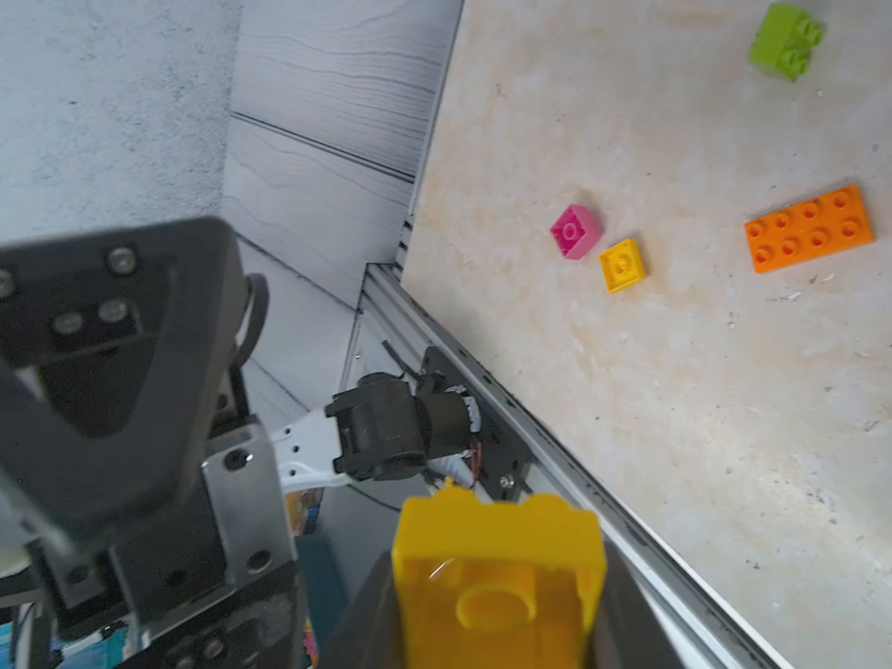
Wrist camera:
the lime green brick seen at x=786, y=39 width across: 4 cm.
